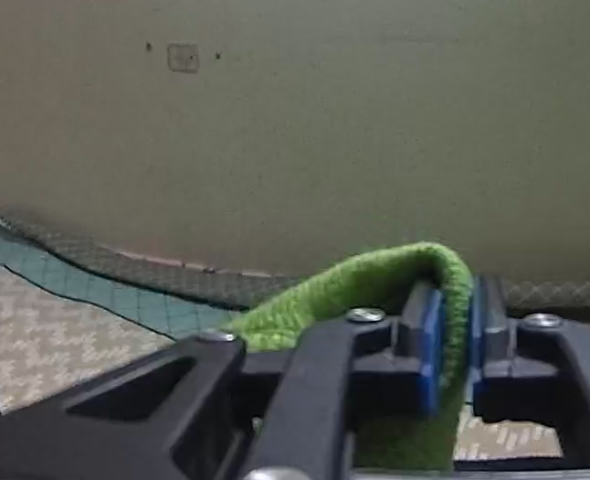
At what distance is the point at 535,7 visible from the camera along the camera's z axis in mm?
445

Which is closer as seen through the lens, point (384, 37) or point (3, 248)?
point (384, 37)

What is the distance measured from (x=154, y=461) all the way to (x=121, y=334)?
20.81 inches

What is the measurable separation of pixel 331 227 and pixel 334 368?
0.49 metres

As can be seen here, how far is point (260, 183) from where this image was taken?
0.59 m

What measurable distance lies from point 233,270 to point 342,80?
0.21 m

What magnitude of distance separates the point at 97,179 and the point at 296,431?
0.65 metres

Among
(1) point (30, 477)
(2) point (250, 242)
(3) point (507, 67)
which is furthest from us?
(2) point (250, 242)

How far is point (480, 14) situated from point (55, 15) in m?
0.43

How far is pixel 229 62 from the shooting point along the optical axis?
0.56m

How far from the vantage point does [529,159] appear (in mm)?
486

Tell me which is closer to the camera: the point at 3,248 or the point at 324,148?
the point at 324,148

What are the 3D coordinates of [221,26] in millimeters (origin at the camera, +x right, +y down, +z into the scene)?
(-67, -175, 555)

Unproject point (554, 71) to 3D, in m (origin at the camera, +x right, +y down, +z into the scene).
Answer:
(0.187, -0.121, 0.456)

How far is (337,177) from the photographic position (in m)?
0.56

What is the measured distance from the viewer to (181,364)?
9.0 centimetres

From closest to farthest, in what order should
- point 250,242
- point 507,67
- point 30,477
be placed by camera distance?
1. point 30,477
2. point 507,67
3. point 250,242

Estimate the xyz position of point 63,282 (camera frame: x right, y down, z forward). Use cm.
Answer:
(-23.9, 4.9, 66.9)

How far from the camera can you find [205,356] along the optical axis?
3.58 inches

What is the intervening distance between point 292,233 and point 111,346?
0.19 metres

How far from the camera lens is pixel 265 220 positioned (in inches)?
23.61

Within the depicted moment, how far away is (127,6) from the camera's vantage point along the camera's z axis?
0.59 m

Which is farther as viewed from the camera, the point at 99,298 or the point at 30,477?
the point at 99,298
